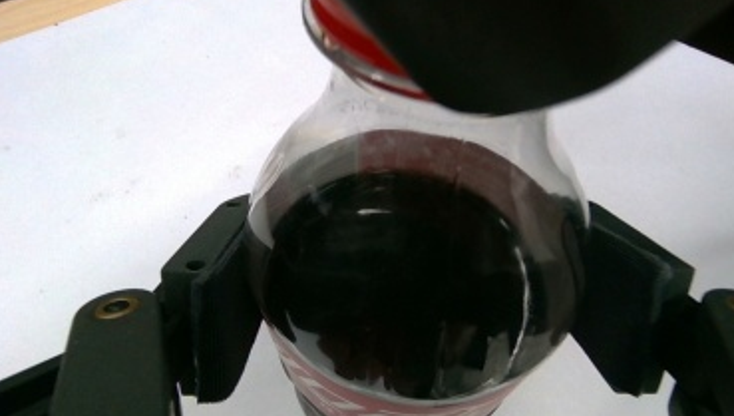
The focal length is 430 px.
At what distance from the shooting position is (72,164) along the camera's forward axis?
0.259 m

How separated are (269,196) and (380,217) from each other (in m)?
0.023

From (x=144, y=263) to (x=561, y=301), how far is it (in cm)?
21.2

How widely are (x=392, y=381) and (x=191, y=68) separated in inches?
12.22

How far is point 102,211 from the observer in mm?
241

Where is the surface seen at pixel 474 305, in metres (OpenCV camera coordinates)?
(0.017, 0.016, 0.068)

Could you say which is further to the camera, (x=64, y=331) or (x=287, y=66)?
(x=287, y=66)

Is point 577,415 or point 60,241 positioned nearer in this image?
point 577,415

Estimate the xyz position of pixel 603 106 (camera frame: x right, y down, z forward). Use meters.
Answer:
(0.182, -0.078, 0.329)

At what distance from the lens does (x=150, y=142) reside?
0.274m

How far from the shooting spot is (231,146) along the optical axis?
0.911 feet

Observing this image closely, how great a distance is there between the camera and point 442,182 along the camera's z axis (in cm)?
6.9

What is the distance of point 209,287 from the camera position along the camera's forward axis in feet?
0.241

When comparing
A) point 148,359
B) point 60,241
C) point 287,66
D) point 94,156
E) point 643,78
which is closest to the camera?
point 148,359

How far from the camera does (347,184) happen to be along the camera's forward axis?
7.1 cm

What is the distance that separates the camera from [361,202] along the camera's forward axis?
0.070m

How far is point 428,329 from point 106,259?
0.212m
